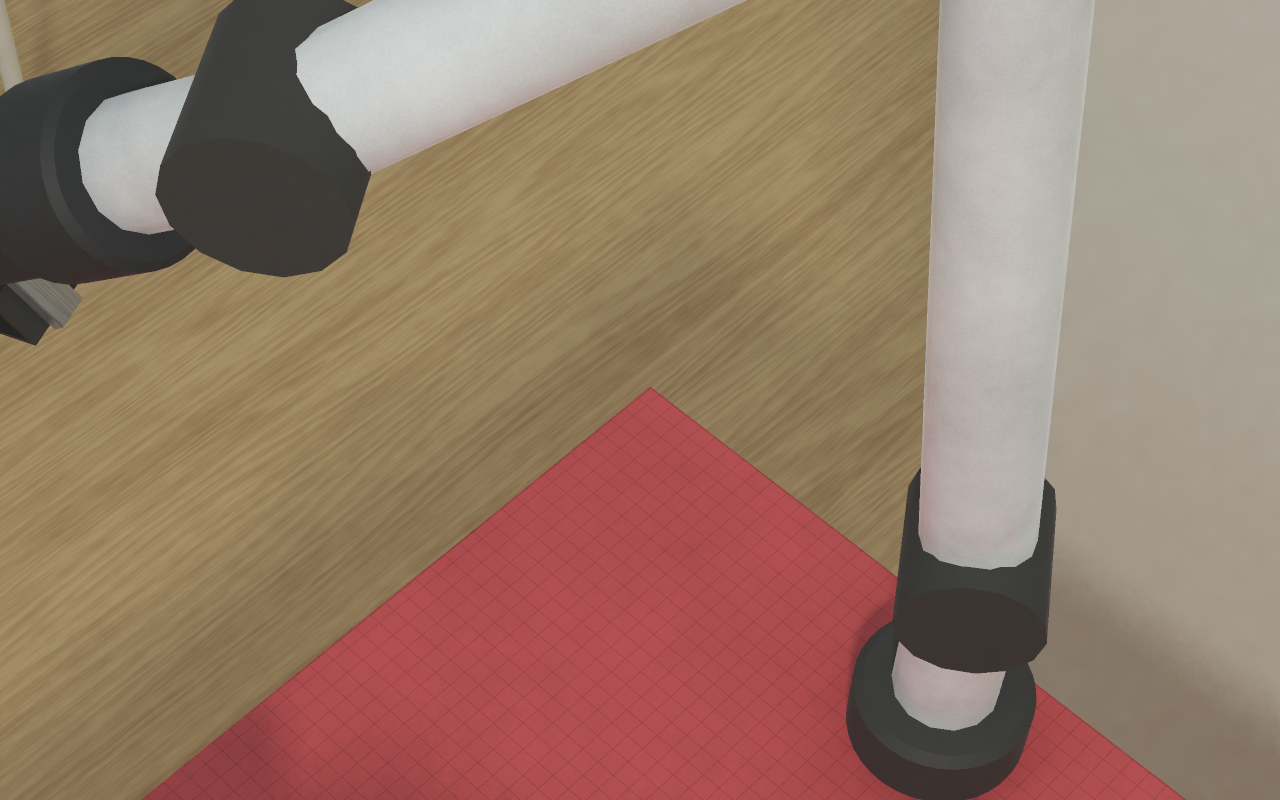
The scene depth at pixel [915, 580] is 90.7 centimetres.
Pixel [923, 712] and pixel [536, 411] differ in depth, and the closer of them is pixel [923, 712].
Of pixel [323, 400] and pixel [989, 701], the lower depth value goes to pixel [989, 701].
Along the camera's viewing axis, pixel [950, 701] is 97.2 centimetres out.
